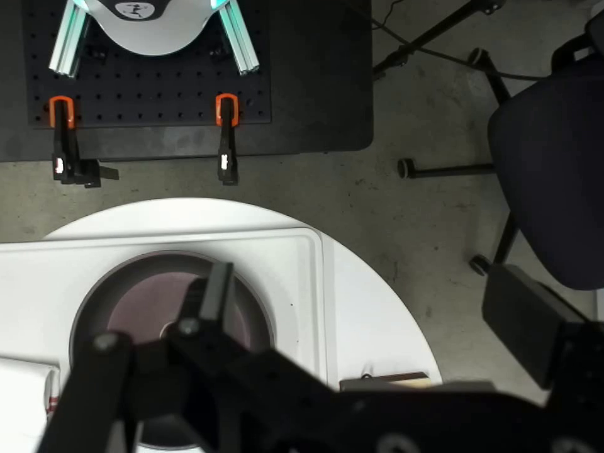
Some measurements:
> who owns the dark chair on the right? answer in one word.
unknown
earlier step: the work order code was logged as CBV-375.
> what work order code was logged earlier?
the work order code logged earlier was CBV-375.
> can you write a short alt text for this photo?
a top-down view past a black gripper shows a round pan on a white tray, with a black table and an office chair nearby.
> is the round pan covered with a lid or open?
the pan is open, with no lid on it.
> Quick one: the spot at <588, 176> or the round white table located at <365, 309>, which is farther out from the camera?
spot at <588, 176>
